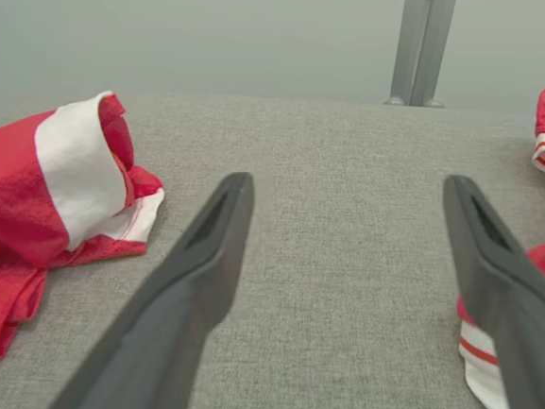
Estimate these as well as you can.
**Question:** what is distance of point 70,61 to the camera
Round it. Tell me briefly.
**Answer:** Looks like 73 centimeters.

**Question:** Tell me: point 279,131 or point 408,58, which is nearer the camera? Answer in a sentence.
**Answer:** Point 279,131 is in front.

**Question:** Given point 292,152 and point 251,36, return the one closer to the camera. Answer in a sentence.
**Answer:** It looks like point 292,152 is nearer.

